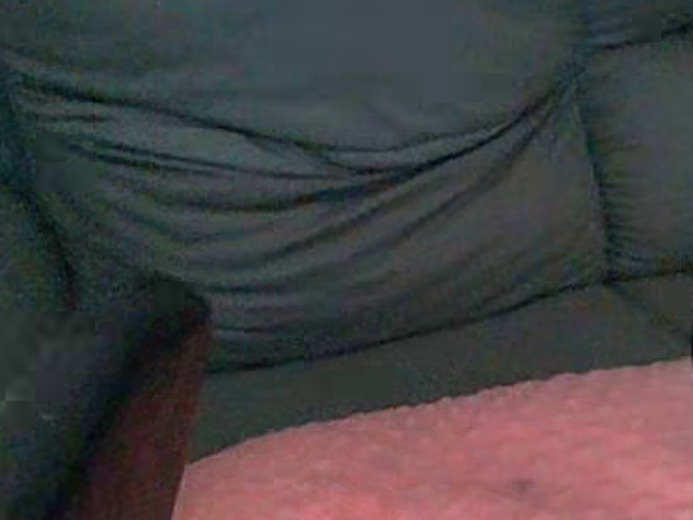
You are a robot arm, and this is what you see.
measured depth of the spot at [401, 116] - 562 mm
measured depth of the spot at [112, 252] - 566 mm
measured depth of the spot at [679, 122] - 661 mm
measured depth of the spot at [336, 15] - 529 mm
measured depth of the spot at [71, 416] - 68 mm
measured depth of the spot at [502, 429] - 392 mm
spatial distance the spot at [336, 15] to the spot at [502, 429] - 305 mm
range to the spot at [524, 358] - 588 mm
